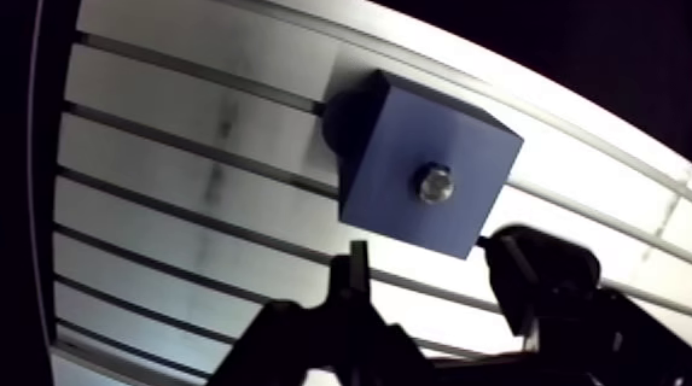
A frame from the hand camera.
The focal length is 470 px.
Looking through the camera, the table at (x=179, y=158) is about 30 centimetres away.
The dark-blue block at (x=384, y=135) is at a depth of 22 centimetres.
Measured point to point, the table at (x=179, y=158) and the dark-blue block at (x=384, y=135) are 15 centimetres apart.
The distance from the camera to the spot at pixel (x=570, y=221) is 32 centimetres.
